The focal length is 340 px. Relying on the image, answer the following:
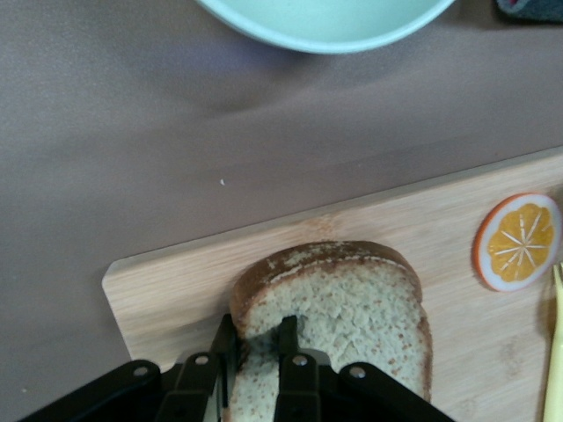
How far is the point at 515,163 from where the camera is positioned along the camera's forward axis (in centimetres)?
18.3

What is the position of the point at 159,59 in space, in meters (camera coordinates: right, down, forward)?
(-0.050, -0.062, 0.137)

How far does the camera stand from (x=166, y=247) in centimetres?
15.7

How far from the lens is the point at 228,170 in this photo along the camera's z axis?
0.15m

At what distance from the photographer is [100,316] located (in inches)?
6.24

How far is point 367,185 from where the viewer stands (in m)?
0.17

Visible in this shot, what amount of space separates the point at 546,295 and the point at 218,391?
20.8cm

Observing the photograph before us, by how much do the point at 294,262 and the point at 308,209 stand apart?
0.03 m

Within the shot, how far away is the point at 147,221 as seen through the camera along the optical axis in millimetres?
152

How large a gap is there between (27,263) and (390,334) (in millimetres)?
164

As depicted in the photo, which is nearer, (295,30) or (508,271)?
(295,30)

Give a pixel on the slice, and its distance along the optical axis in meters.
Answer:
[352, 298], 0.149 meters

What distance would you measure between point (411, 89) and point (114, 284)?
16.4 cm

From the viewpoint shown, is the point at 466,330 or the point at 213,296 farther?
the point at 466,330

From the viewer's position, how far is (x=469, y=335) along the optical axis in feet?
0.67

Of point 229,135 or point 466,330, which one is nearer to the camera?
point 229,135

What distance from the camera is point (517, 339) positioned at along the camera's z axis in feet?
0.70

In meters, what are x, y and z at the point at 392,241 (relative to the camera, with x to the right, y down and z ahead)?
(0.055, 0.015, 0.172)
